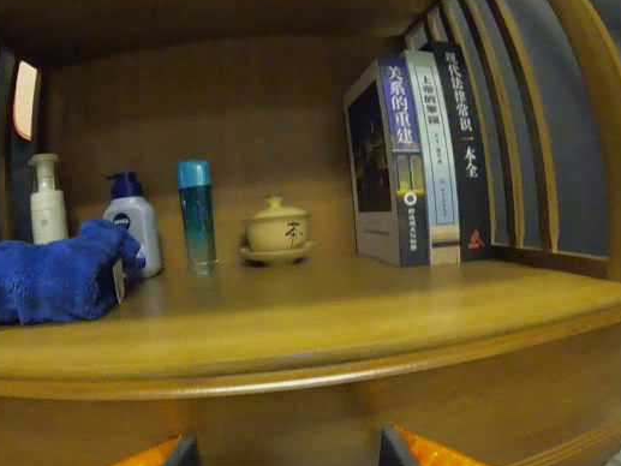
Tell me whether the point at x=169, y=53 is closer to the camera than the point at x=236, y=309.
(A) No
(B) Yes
A

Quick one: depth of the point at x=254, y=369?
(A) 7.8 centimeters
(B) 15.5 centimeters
B

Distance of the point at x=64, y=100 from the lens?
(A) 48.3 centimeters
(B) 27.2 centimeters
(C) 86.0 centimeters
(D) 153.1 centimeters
A

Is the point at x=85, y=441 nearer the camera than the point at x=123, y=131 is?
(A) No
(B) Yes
B

